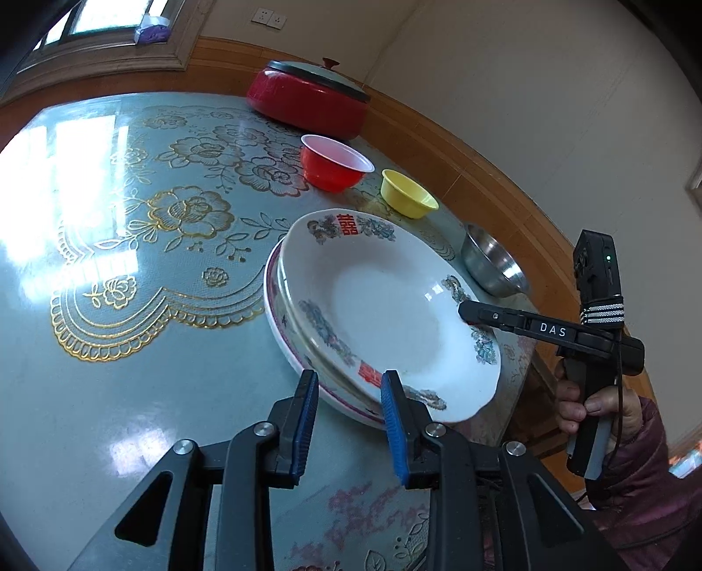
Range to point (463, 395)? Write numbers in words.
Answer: seventeen centimetres
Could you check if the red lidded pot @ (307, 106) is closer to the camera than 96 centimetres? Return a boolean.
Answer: true
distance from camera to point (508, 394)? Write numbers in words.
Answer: twenty-seven centimetres
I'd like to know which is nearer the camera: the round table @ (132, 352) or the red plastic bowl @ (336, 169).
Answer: the round table
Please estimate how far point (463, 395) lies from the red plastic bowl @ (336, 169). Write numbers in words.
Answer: thirty-one centimetres
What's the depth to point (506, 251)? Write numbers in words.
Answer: forty-eight centimetres
